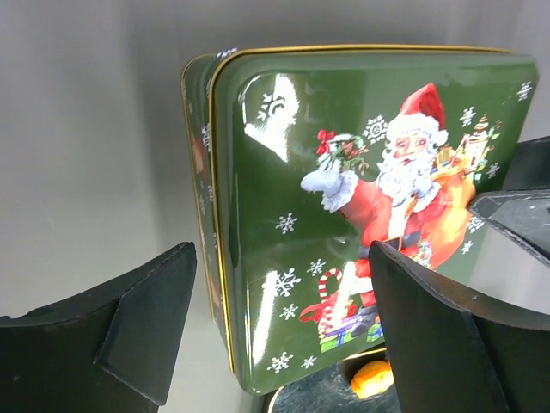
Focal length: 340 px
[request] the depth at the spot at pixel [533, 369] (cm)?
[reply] 5.3
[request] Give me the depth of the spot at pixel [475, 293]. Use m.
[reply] 0.090
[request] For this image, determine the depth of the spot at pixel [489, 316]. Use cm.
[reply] 7.0
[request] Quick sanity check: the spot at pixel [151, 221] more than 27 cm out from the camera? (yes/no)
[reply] no
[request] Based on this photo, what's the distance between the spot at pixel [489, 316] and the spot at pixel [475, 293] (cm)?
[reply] 2.2
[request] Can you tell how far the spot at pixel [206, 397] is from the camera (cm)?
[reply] 24.2
